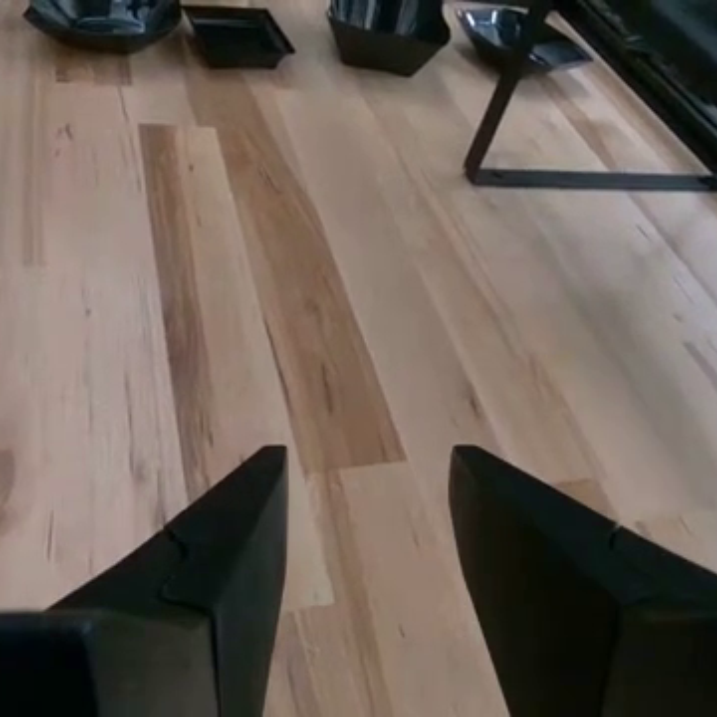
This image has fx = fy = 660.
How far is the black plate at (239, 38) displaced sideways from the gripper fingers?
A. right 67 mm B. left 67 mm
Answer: B
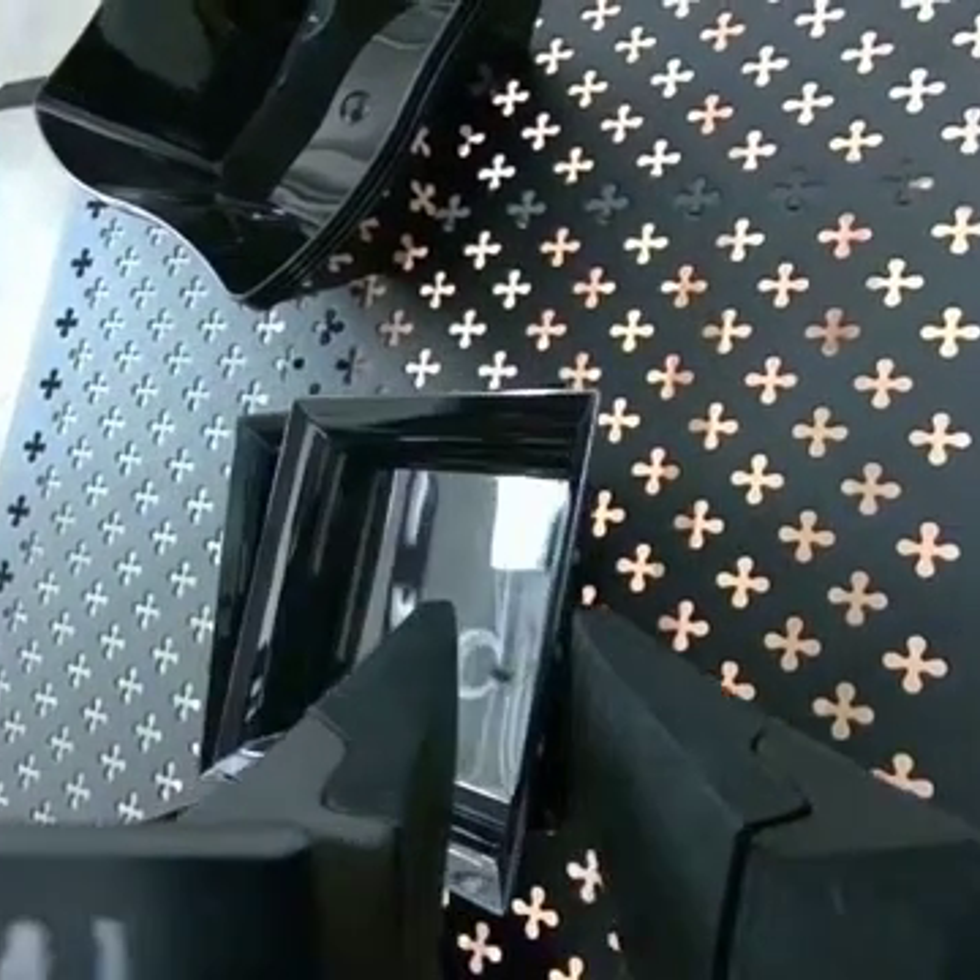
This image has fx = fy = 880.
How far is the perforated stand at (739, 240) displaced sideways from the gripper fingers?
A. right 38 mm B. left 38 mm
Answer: A
